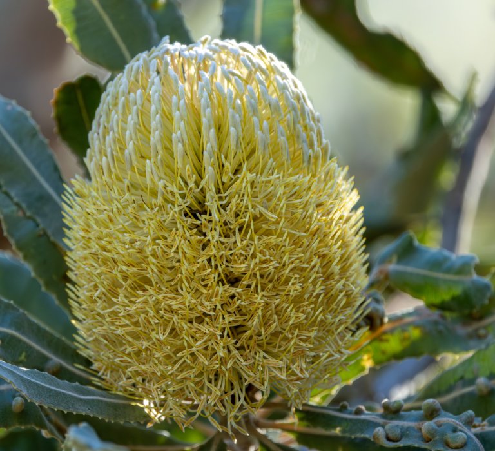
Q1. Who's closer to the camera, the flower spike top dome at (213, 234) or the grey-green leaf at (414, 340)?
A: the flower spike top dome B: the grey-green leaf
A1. A: the flower spike top dome

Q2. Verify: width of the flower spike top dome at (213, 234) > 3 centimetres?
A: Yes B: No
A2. A: Yes

